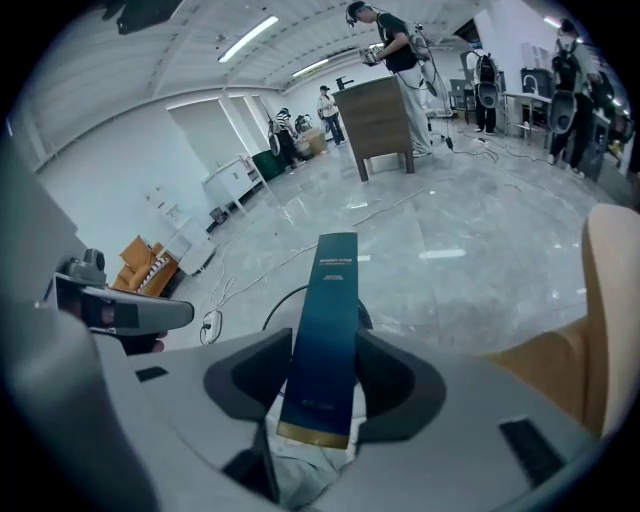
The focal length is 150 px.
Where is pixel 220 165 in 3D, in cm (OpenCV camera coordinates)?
(-201.6, -179.2, 236.0)

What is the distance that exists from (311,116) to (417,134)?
471.1 cm

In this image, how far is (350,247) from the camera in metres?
0.128

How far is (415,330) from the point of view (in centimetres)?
39.5

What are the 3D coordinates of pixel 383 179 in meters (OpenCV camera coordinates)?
(0.490, -0.633, 1.111)

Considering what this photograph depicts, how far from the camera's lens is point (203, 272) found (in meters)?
1.288

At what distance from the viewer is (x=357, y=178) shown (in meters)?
1.308

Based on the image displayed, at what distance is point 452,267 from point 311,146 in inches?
145.99

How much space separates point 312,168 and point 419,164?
5.567 ft

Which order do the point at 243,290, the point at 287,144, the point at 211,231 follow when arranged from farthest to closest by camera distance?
the point at 287,144, the point at 211,231, the point at 243,290

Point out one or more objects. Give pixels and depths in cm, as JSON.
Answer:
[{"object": "long dark-blue box", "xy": [326, 330], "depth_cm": 9.6}]

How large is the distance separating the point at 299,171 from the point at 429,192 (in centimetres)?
228.1

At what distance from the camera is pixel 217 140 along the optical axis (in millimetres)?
2227

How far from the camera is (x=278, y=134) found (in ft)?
8.032

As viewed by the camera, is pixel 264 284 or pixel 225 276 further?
pixel 225 276

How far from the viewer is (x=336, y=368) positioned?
7.9 cm

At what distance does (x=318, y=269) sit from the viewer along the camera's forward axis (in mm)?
122
